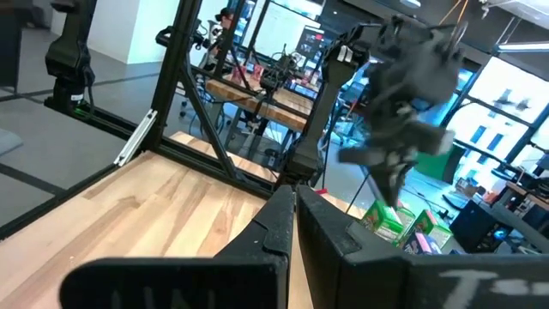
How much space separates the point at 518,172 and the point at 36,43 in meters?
6.177

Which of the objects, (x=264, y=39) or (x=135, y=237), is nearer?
(x=135, y=237)

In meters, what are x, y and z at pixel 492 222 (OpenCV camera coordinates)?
(2.218, 0.706, 2.799)

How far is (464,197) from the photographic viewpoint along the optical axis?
3.995 meters

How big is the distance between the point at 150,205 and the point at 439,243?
578 mm

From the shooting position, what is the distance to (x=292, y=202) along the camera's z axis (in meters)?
0.089

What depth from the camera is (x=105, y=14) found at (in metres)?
3.518

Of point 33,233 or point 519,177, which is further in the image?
point 519,177

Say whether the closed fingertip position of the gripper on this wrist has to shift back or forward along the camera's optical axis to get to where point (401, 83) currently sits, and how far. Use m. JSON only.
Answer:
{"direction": "forward", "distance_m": 0.247}

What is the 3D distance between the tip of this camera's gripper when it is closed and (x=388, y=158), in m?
0.312

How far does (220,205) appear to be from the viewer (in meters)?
0.622

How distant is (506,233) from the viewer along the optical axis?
9.260 ft

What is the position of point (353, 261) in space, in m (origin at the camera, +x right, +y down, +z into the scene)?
(0.016, 0.022, 0.056)

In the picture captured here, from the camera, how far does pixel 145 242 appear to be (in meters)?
0.450

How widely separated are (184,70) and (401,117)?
1.554 ft

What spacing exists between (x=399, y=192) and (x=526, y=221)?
380.1 cm

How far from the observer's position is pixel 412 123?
37.7 centimetres

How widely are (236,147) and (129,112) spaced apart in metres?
1.028

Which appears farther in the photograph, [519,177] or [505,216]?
[519,177]

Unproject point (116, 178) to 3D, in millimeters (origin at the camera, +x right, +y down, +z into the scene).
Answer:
(-315, 51, 561)

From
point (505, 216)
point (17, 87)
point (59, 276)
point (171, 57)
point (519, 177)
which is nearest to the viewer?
point (59, 276)

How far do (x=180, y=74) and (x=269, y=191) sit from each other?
35.5 cm

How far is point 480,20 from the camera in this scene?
3593mm

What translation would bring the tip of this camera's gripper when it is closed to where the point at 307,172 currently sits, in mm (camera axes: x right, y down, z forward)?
(73, 28, 567)

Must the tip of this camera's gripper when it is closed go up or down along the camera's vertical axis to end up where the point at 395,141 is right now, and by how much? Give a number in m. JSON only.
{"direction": "up", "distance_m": 0.034}

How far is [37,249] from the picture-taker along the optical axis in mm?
370

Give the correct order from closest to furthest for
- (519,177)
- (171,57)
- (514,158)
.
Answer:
(171,57) < (519,177) < (514,158)
